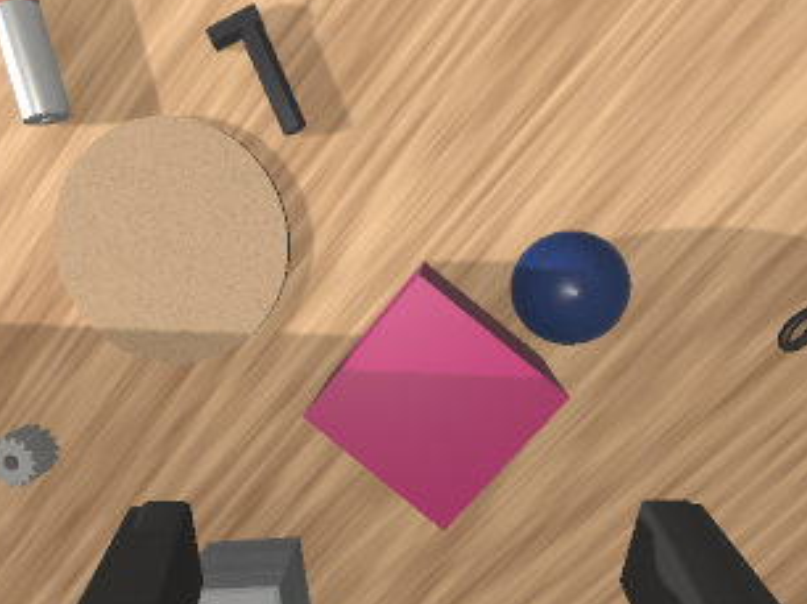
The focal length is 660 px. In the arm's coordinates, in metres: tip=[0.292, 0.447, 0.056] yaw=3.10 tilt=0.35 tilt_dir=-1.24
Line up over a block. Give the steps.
Block: pixel (436, 396)
Where the gripper would land: (425, 394)
Error right in the image ≈ 0.004 m
Error up in the image ≈ -0.001 m
Image right, in the arm's axes = (cos(yaw), sin(yaw)) = (cos(3.10), sin(3.10)) = (-0.999, 0.042)
Image up, in the arm's axes = (-sin(yaw), cos(yaw)) = (-0.042, -0.999)
Move = error right × image right + error up × image up = 0.004 × (-0.999, 0.042) + (-0.001) × (-0.042, -0.999) = (-0.004, 0.001) m
Target = tip + move = (0.292, 0.447) + (-0.004, 0.001) = (0.288, 0.448) m
Distance to move = √((-0.004)² + 0.001²) = 0.004 m
Lined up to begin with (within 0.02 m)? 0.004 < 0.02, so yes
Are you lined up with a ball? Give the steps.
Ball: pixel (570, 288)
Where the gripper would land: (425, 394)
Error right in the image ≈ 0.046 m
Error up in the image ≈ 0.031 m
Image right, in the arm's axes = (cos(yaw), sin(yaw)) = (cos(3.10), sin(3.10)) = (-0.999, 0.042)
Image up, in the arm's axes = (-sin(yaw), cos(yaw)) = (-0.042, -0.999)
Move = error right × image right + error up × image up = 0.046 × (-0.999, 0.042) + 0.031 × (-0.042, -0.999) = (-0.047, -0.029) m
Target = tip + move = (0.292, 0.447) + (-0.047, -0.029) = (0.245, 0.418) m
Distance to move = √((-0.047)² + (-0.029)²) = 0.055 m
Lined up (within 0.02 m)? 0.055 ≥ 0.02, so no
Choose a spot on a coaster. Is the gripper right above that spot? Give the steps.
Coaster: pixel (172, 238)
Where the gripper would land: (425, 394)
Error right in the image ≈ -0.102 m
Error up in the image ≈ 0.045 m
Image right, in the arm's axes = (cos(yaw), sin(yaw)) = (cos(3.10), sin(3.10)) = (-0.999, 0.042)
Image up, in the arm's axes = (-sin(yaw), cos(yaw)) = (-0.042, -0.999)
Move = error right × image right + error up × image up = -0.102 × (-0.999, 0.042) + 0.045 × (-0.042, -0.999) = (0.100, -0.049) m
Target = tip + move = (0.292, 0.447) + (0.100, -0.049) = (0.392, 0.398) m
Distance to move = √(0.100² + (-0.049)²) = 0.111 m
Lined up (within 0.02 m)? 0.111 ≥ 0.02, so no
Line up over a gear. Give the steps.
Gear: pixel (22, 454)
Where the gripper would land: (425, 394)
Error right in the image ≈ -0.166 m
Error up in the image ≈ -0.044 m
Image right, in the arm's axes = (cos(yaw), sin(yaw)) = (cos(3.10), sin(3.10)) = (-0.999, 0.042)
Image up, in the arm's axes = (-sin(yaw), cos(yaw)) = (-0.042, -0.999)
Move = error right × image right + error up × image up = -0.166 × (-0.999, 0.042) + (-0.044) × (-0.042, -0.999) = (0.168, 0.037) m
Target = tip + move = (0.292, 0.447) + (0.168, 0.037) = (0.460, 0.484) m
Distance to move = √(0.168² + 0.037²) = 0.172 m
Lined up to begin with (within 0.02 m)? 0.172 ≥ 0.02, so no
